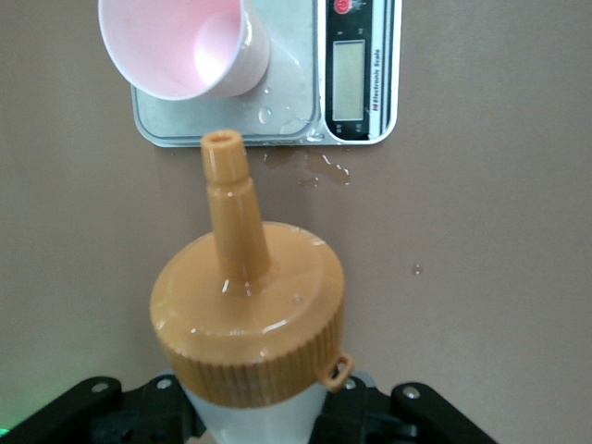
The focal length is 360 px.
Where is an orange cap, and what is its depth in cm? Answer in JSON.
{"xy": [247, 302], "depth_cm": 8.7}
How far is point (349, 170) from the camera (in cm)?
29.3
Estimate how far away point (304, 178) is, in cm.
30.1
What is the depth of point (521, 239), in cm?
27.8
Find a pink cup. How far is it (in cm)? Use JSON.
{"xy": [179, 50], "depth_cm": 23.4}
